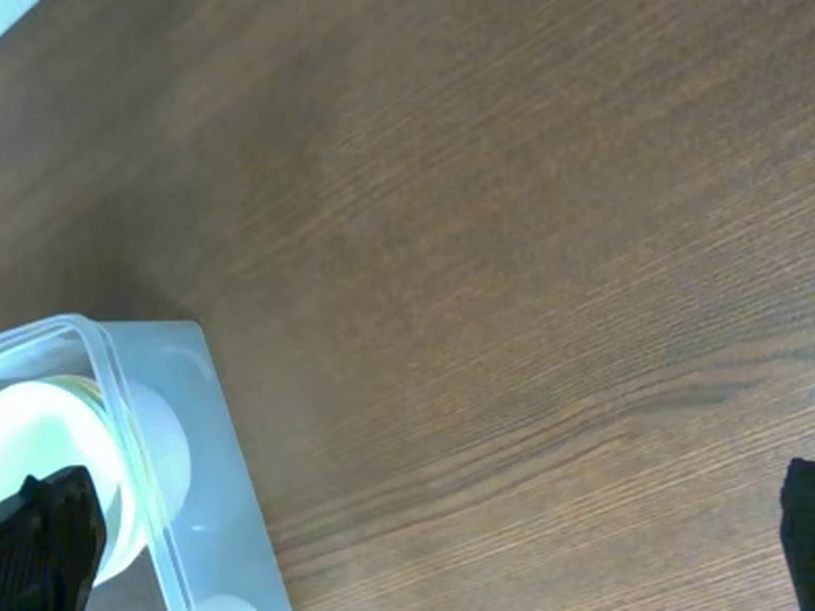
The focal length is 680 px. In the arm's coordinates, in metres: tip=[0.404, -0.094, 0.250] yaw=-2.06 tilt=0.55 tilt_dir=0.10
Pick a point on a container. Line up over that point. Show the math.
Container: at (203, 582)
Spot straight below the gripper: (596, 337)
Gap right in the image ≈ -0.183 m
Gap up in the image ≈ -0.121 m
Image right, in the arm's axes = (cos(yaw), sin(yaw)) = (cos(-2.06), sin(-2.06)) = (-0.470, -0.883)
Image up, in the arm's axes = (-sin(yaw), cos(yaw)) = (0.883, -0.470)
Move = gap right * image right + gap up * image up = -0.183 * (-0.470, -0.883) + (-0.121) * (0.883, -0.470) = (-0.021, 0.218) m
Target = tip + move = (0.404, -0.094) + (-0.021, 0.218) = (0.383, 0.124) m
Distance to move = sqrt((-0.021)^2 + 0.218^2) = 0.219 m
Lined up already (within 0.02 m)? 0.219 >= 0.02, so no
